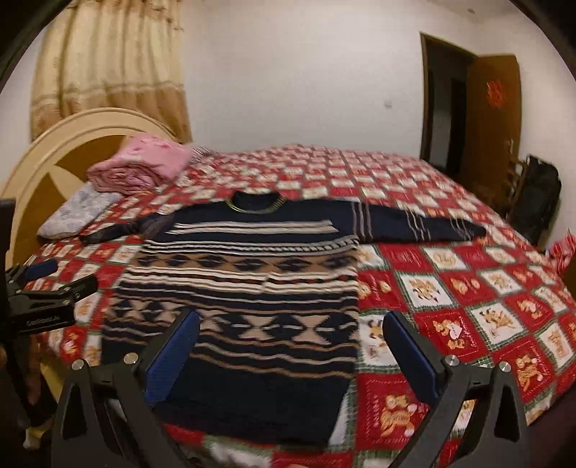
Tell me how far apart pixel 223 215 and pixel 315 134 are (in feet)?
6.12

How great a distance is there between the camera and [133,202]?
747mm

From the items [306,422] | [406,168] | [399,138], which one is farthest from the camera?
[399,138]

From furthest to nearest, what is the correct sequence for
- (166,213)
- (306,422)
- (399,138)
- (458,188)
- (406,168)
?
(399,138) → (406,168) → (458,188) → (166,213) → (306,422)

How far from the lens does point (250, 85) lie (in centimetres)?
170.9

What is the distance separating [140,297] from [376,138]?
8.030 feet

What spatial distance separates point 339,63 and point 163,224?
224.9 cm

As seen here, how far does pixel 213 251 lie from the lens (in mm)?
429

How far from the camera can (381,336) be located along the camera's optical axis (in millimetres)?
254

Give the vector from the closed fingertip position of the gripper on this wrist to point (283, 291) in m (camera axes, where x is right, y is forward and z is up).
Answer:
(-0.012, 0.207, -0.030)

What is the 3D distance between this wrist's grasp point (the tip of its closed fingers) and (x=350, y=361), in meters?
0.15

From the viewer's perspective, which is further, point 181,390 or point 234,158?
point 234,158

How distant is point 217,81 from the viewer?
1.64 m

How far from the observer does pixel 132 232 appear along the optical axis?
0.53m

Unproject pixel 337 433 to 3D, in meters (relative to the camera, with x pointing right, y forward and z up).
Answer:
(0.048, 0.160, -0.187)

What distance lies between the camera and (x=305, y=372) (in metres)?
0.22

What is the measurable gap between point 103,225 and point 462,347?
3.444ft

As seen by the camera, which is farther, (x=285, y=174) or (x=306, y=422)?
(x=285, y=174)

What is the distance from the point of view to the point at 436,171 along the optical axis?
3.182ft

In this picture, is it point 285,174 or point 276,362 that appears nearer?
point 276,362

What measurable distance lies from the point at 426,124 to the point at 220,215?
8.390 feet

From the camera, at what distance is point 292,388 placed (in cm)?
20.4

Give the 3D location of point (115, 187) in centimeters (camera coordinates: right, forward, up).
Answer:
(-87.5, 82.0, 30.1)

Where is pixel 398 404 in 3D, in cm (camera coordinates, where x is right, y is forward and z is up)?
(11.6, 17.3, -16.9)

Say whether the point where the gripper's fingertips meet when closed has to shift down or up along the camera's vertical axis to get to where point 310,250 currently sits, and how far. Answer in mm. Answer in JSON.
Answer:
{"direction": "up", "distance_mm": 32}

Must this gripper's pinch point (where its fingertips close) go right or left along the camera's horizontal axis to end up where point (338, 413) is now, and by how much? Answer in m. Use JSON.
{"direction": "right", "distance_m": 0.047}

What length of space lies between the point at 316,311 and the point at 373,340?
87mm
